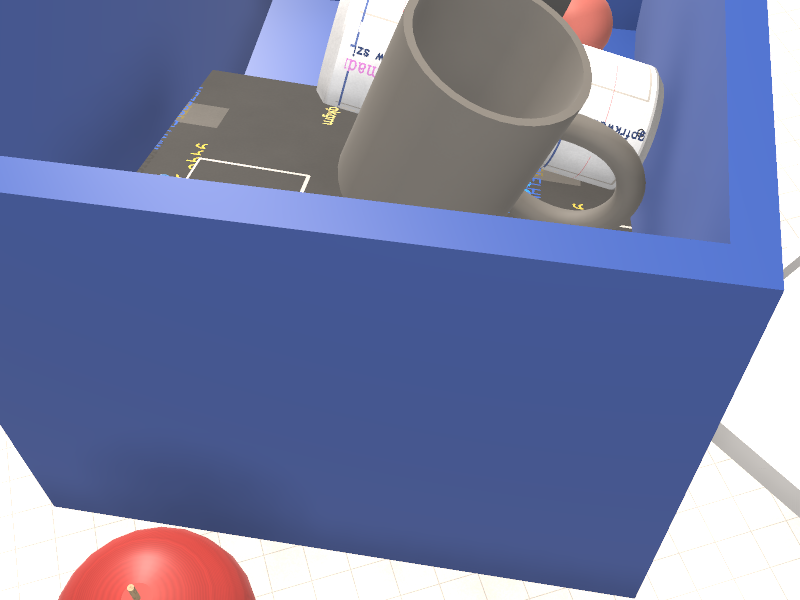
Q: Find the depth of point (109, 570).
a: 773 millimetres b: 377 millimetres
A: b
Q: So how far is point (611, 517) from the mug at (467, 141)?
a: 70 millimetres b: 153 millimetres
A: b
Q: Find the distance between the mug at (467, 141) and the camera.
a: 572 millimetres b: 324 millimetres
A: b
